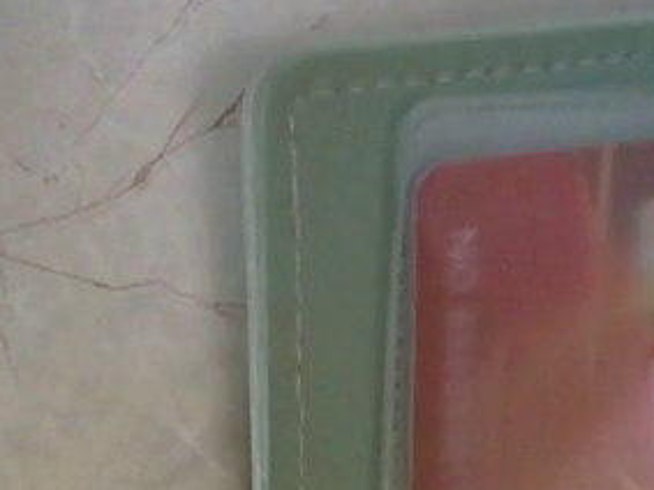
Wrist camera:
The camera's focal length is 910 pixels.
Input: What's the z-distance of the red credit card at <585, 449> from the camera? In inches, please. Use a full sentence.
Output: From where the picture was taken, the red credit card at <585, 449> is about 3.9 inches away.
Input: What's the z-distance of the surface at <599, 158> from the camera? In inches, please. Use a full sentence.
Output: From where the picture was taken, the surface at <599, 158> is about 3.7 inches away.
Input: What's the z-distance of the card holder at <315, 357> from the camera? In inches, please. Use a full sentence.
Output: From where the picture was taken, the card holder at <315, 357> is about 3.4 inches away.
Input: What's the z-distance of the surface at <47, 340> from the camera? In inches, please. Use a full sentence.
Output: From where the picture was taken, the surface at <47, 340> is about 3.0 inches away.
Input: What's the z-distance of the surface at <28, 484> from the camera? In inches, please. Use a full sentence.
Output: From where the picture was taken, the surface at <28, 484> is about 3.0 inches away.
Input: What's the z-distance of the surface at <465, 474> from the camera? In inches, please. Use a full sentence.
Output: From where the picture was taken, the surface at <465, 474> is about 3.7 inches away.
